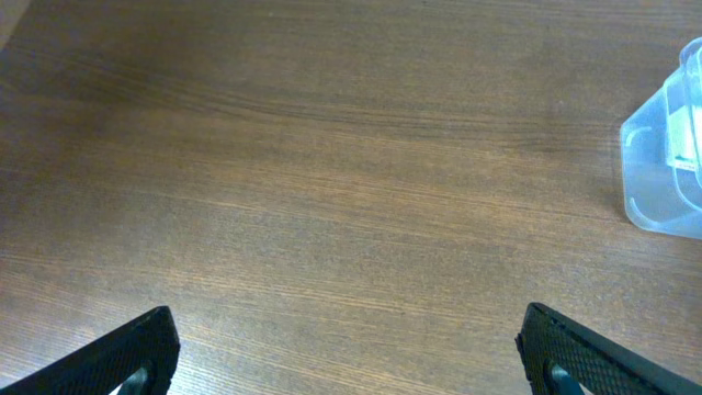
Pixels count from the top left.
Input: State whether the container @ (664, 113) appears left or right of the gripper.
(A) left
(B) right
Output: (B) right
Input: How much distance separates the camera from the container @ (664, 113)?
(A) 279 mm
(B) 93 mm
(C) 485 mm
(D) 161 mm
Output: (A) 279 mm
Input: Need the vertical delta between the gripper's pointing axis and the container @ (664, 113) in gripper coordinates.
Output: 10 mm up
